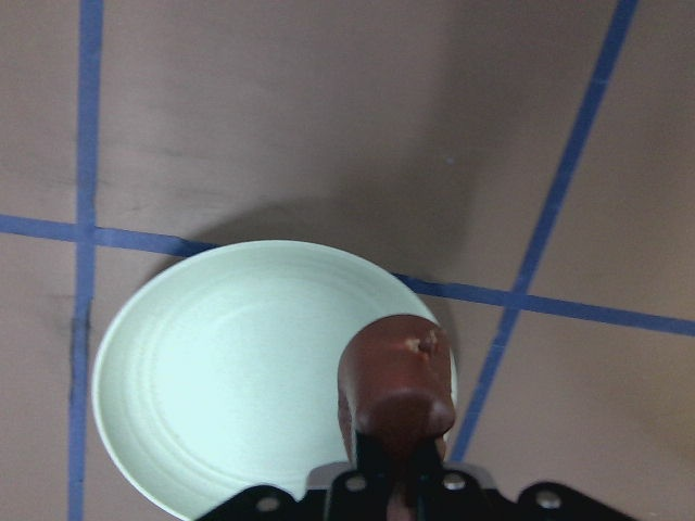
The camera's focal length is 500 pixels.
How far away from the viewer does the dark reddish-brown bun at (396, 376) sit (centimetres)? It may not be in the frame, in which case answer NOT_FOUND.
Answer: The depth is 13.6 centimeters.
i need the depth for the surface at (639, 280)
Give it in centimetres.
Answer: The depth is 29.2 centimeters.
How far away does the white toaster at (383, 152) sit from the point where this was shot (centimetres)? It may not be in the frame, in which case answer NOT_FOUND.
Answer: NOT_FOUND
